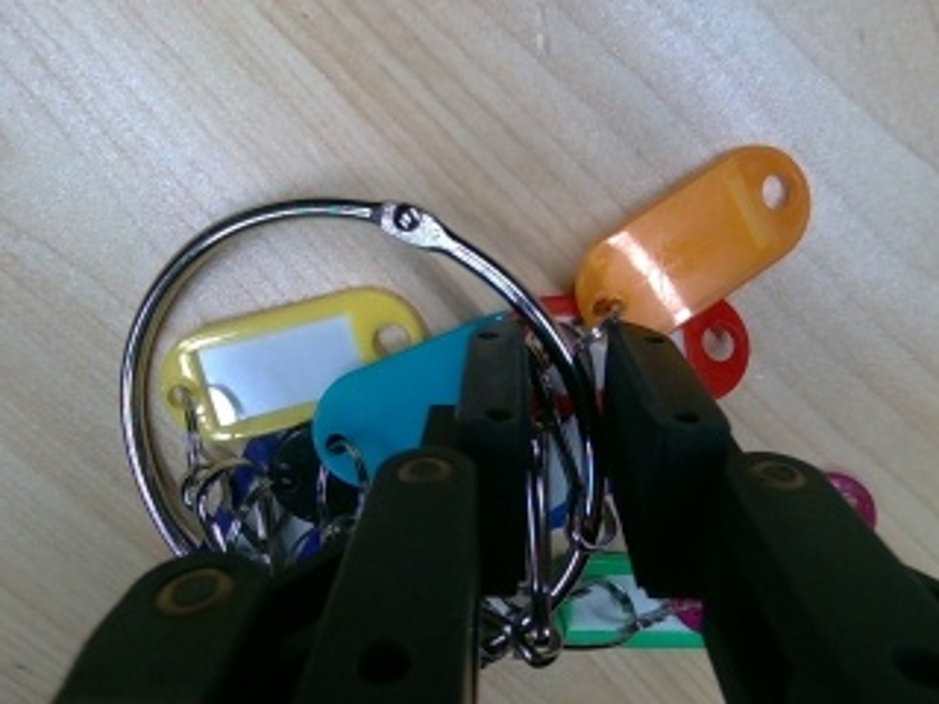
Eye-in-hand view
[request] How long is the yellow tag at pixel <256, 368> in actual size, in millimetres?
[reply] Approximately 50 mm.
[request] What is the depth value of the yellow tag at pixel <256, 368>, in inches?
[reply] 4.3 in from the camera.
